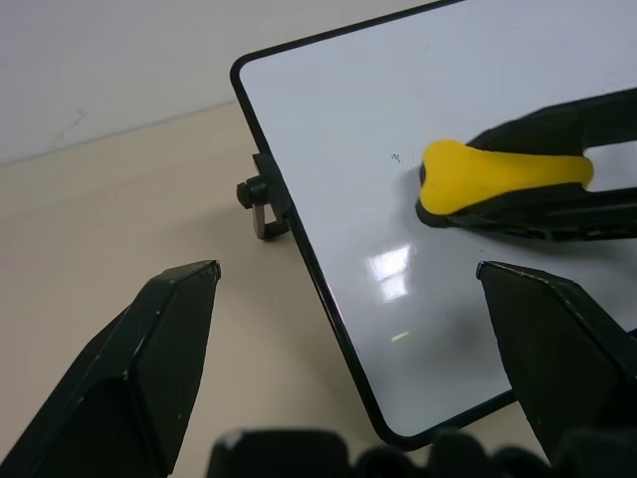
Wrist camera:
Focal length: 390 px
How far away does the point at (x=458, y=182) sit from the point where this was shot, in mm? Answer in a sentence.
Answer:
The depth is 156 mm.
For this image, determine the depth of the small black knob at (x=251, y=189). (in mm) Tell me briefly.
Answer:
Looks like 173 mm.
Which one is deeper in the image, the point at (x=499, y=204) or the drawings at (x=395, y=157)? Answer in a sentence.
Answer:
That's the drawings at (x=395, y=157).
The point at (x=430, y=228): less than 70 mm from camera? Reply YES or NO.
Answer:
NO.
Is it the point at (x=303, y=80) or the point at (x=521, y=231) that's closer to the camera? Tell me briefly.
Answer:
Looks like the point at (x=521, y=231).
